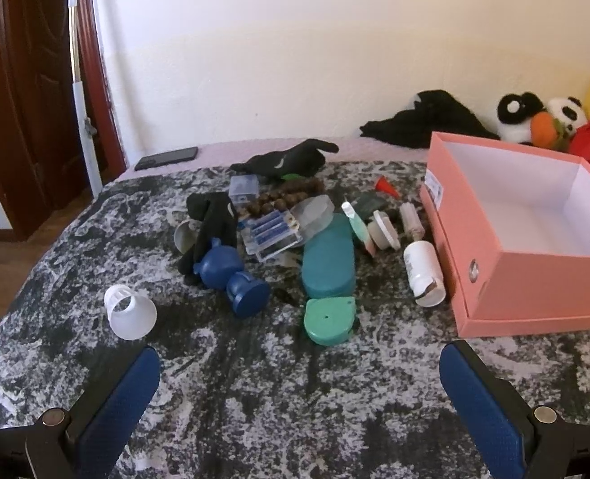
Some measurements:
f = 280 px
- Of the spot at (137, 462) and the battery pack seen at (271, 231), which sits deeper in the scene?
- I'd go with the battery pack seen at (271, 231).
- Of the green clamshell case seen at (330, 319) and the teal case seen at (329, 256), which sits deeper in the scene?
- I'd go with the teal case.
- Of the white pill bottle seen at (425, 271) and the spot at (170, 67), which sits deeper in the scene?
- I'd go with the spot at (170, 67).
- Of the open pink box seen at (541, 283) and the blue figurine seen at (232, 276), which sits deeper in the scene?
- I'd go with the blue figurine.
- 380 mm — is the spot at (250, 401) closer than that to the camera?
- yes
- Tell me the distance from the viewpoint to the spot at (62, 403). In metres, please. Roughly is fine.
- The camera is 0.25 m from the spot at (62, 403).
